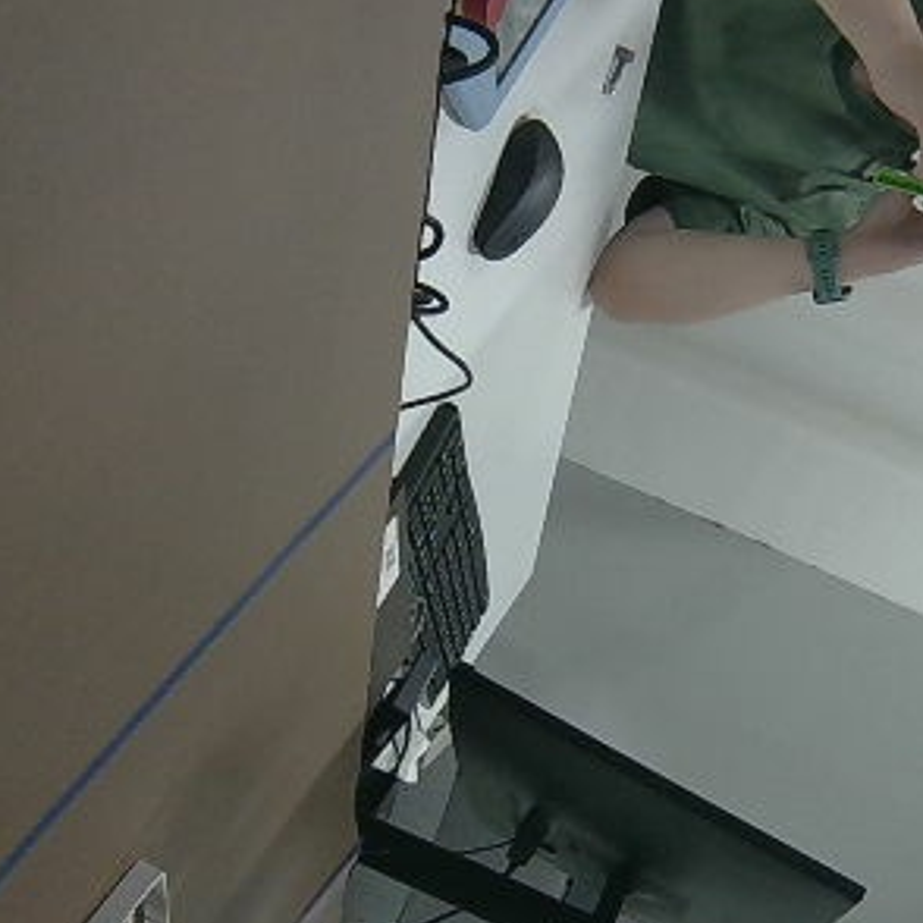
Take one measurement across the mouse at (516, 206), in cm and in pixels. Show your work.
Actual size ≈ 10.2 cm
Endpoints: (497, 259), (547, 127)
Size in the image = √((547 - 497)² + (259 - 127)²) = 141 px
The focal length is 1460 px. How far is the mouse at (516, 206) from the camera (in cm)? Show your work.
Depth = focal length × actual size / size in the image = 1460 × 10.2 / 141 = 105.6 cm
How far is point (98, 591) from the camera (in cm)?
54.2
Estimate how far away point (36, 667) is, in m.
0.519
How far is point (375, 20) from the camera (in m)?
0.553
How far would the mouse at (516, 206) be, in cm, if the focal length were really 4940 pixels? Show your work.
Depth = focal length × actual size / size in the image = 4940 × 10.2 / 141 = 357.4 cm
